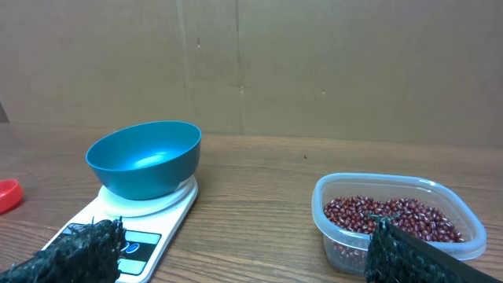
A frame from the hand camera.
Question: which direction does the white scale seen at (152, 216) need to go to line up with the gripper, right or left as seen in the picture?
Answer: Right.

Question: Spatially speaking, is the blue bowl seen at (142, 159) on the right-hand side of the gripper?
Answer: No.

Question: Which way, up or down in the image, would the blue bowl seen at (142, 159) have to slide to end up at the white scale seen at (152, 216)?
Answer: Down.

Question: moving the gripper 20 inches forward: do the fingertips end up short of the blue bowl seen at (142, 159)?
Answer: No.

